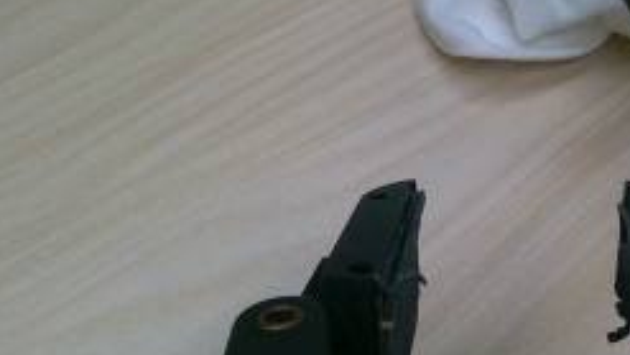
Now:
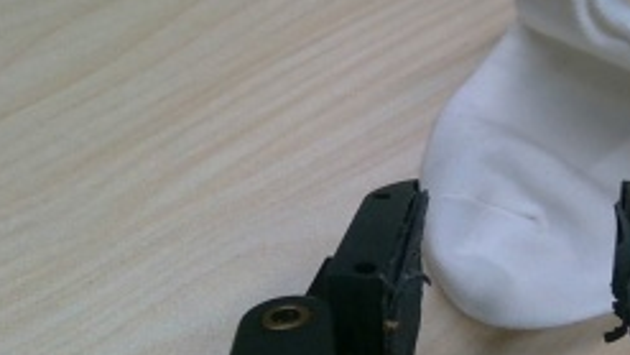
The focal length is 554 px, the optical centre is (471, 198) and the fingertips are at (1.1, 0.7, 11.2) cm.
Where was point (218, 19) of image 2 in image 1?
[184, 1]
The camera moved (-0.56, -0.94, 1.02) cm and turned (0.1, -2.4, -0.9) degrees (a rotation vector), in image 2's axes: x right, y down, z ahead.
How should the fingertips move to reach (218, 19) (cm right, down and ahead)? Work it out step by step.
Same point in image 1: (184, 1)
Lens distortion: small
Corrected for the turn = (184, 1) rotated by (-0.1, 2.4, 0.9) degrees = (216, 2)
Shift in y = 2 - 19 = -17 px
Pixels from centre = 2 - 198 = -196 px
Depth = (focal length × move down - pixels from centre × move ahead) / shift = (554 × (-0.94) - (-196) × 1.02) / (-17) = (-520.76 - (-199.92)) / (-17) = -320.84 / (-17) = 18.9 cm
Right of the camera = (x - centre x) × depth / focal length = (218 - 471) × 18.9 / 554 = -8.6 cm
Down from the camera = (y - centre y) × depth / focal length = (19 - 198) × 18.9 / 554 = -6.1 cm
Offset = (right, down, depth) - fingertips = (-8.6, -6.1, 18.9) - (1.1, 0.7, 11.2) = (-9.7, -6.8, 7.7) cm
If I closed now, would that point be between the fingertips? no
